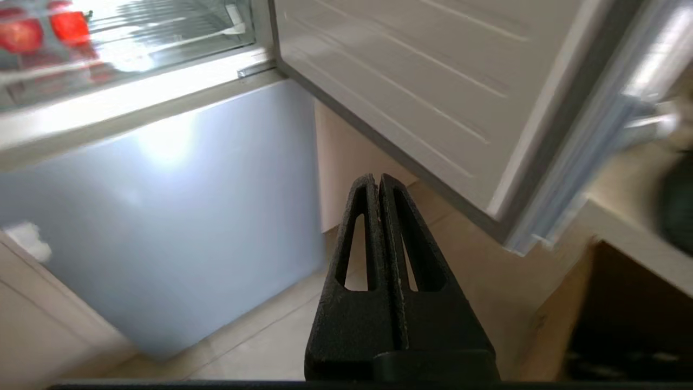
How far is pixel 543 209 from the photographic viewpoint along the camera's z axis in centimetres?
37.6

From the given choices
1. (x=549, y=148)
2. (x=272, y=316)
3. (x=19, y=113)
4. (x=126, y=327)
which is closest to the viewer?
(x=549, y=148)

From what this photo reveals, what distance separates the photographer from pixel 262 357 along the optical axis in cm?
112.0

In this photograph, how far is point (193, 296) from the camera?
96.7 centimetres

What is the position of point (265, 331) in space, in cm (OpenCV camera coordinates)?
(-27.9, 46.0, 118.0)

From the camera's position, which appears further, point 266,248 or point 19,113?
point 266,248

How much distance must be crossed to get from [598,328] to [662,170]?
99.0 cm

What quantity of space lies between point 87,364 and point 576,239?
185.8cm

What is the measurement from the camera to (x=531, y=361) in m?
1.00

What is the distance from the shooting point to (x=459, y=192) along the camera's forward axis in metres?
0.45

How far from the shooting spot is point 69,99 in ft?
1.92

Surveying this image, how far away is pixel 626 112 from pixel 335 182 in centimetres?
95.5

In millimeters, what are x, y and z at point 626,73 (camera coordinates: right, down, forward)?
(207, -91, 257)

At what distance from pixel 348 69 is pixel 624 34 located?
0.36 m

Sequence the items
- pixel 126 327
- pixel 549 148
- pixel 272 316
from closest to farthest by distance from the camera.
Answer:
pixel 549 148 < pixel 126 327 < pixel 272 316

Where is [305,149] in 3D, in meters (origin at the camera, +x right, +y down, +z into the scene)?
(-0.110, -0.119, 0.904)

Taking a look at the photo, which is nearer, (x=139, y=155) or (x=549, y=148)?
(x=549, y=148)

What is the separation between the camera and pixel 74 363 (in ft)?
3.18

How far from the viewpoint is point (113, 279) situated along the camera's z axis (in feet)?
2.54

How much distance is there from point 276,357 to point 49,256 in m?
0.70

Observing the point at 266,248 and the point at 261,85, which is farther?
the point at 266,248

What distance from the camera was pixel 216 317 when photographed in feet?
3.59

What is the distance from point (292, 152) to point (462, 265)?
88.7cm
